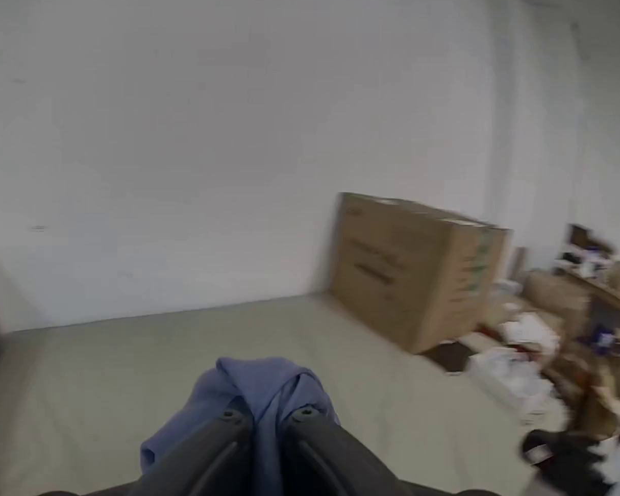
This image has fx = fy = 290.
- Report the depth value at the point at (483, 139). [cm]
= 193.3
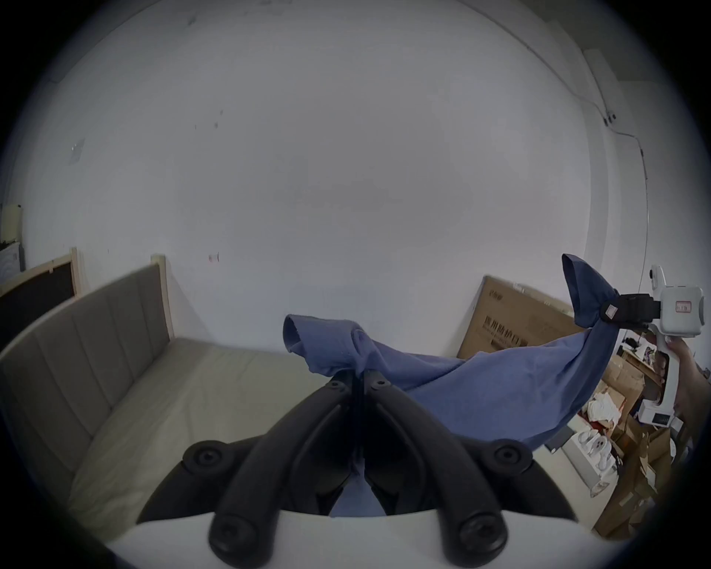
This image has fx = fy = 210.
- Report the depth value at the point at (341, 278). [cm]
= 83.9
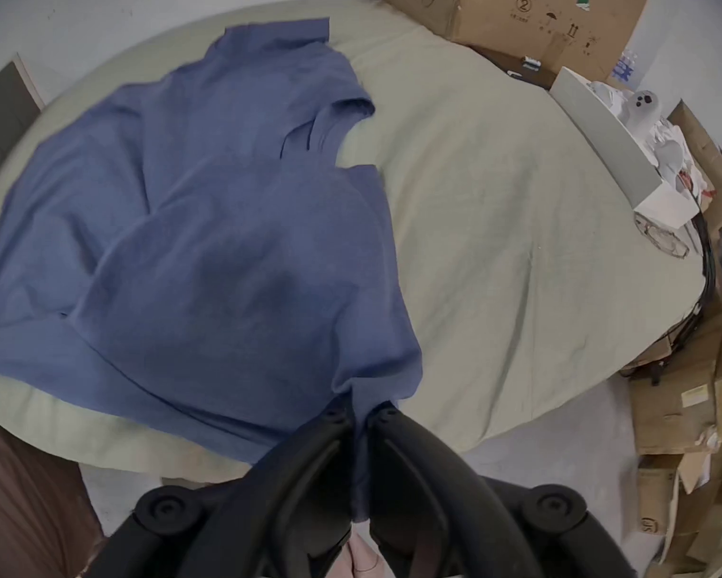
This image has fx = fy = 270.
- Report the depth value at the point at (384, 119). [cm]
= 22.0
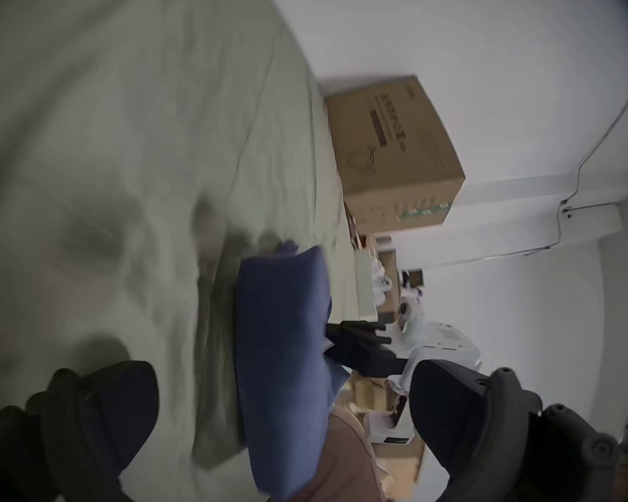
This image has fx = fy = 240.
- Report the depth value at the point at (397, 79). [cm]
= 97.0
